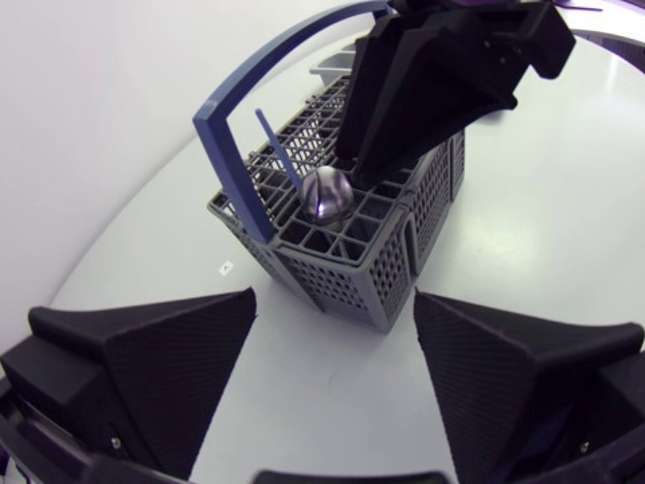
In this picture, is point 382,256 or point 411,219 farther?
point 411,219

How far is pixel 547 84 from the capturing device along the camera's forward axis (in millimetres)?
384

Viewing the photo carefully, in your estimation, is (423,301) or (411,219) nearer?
(423,301)

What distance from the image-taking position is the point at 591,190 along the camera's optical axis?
0.822 feet

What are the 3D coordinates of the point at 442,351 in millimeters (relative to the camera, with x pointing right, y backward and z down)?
(33, -77, 31)

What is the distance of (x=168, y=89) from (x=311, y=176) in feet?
1.84

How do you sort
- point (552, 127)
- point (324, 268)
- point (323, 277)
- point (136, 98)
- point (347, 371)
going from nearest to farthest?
point (324, 268), point (323, 277), point (347, 371), point (552, 127), point (136, 98)

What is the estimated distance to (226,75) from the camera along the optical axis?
2.035 feet

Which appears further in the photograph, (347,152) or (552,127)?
(552,127)

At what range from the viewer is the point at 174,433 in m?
0.05

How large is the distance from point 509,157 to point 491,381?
0.36m

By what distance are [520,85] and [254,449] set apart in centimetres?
64.1

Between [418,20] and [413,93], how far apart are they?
0.05m

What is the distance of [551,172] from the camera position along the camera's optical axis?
0.935 feet

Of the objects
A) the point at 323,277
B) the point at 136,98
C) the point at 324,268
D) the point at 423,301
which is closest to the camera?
the point at 423,301

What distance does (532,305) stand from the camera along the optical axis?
21.7cm

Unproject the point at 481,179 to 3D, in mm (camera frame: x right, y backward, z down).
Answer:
(184, -314, -71)

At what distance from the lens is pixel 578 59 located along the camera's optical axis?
1.347 feet

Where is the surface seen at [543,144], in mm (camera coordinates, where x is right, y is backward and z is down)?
(293, -313, -126)

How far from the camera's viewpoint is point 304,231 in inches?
7.42

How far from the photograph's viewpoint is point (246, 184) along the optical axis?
16.2 cm

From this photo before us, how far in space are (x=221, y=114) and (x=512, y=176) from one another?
0.32 m

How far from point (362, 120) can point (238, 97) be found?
0.243ft
